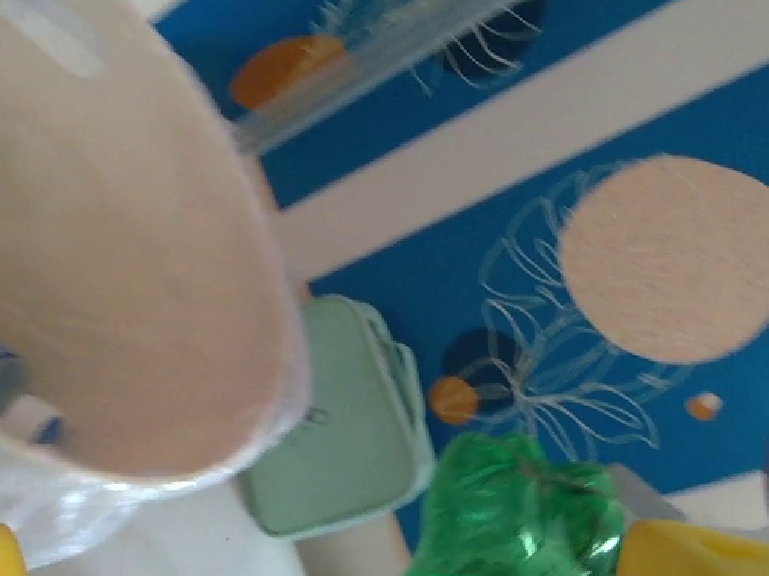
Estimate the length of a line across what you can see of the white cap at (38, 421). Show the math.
Actual span: about 3.4 cm
Opposite edges: (7, 409), (62, 431)
Span in pixels = sqrt((62 - 7)^2 + (431 - 409)^2) = 59 px
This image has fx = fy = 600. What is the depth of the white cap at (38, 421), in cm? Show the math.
Distance = focal length * actual span / span in pixels = 600 * 3.4 / 59 = 34.6 cm
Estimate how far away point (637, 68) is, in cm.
69.3
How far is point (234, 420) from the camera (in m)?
0.269
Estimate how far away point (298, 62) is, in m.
0.775
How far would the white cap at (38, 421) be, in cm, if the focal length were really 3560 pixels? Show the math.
Distance = focal length * actual span / span in pixels = 3560 * 3.4 / 59 = 205.2 cm
